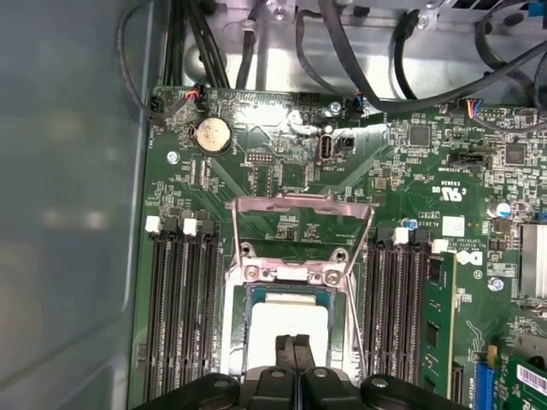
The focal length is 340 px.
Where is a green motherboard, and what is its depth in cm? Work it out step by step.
Position in the image: (433, 284)
Endpoints: (140, 248), (519, 250)
Span in the image = √((519 - 140)² + (250 - 248)²) = 379 px
Real span ≈ 22.5 cm
Depth = focal length × real span / span in the image = 340 × 22.5 / 379 = 20.2 cm
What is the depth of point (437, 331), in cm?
17.6
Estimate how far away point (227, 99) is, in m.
0.205
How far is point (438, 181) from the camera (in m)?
0.202
